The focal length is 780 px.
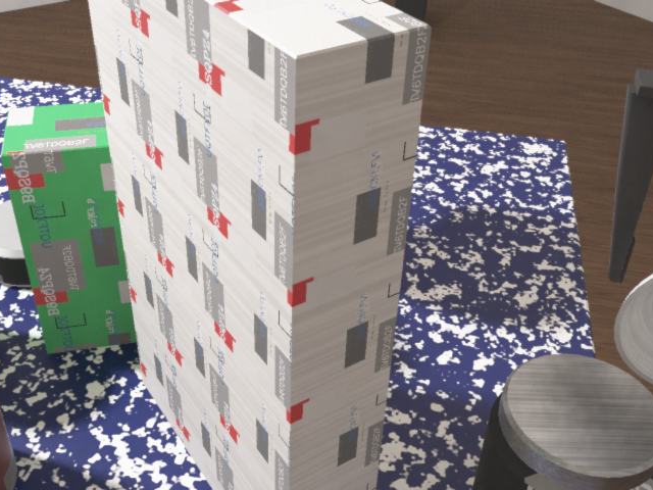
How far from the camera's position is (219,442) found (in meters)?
0.41

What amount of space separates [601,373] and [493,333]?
0.19 meters

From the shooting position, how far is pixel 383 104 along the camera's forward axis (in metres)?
0.26

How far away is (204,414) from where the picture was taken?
418 millimetres

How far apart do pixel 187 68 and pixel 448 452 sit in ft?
0.98

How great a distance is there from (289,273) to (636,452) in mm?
185

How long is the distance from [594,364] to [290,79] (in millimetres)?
240

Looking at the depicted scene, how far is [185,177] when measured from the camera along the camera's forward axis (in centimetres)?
33.1

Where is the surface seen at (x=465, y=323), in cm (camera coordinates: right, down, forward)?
(10.2, 5.7, 58.0)

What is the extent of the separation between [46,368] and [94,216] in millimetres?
119

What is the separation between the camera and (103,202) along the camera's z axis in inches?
18.77

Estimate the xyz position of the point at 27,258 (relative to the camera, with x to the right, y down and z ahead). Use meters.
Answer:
(-0.188, 0.009, 0.487)

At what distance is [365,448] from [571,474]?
91mm

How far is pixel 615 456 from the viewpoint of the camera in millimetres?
345

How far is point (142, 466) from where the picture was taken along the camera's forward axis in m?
0.46

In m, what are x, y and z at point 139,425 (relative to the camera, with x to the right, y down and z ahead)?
(-0.118, 0.113, 0.489)

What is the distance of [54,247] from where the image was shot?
0.49m

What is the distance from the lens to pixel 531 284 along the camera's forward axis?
2.033 ft
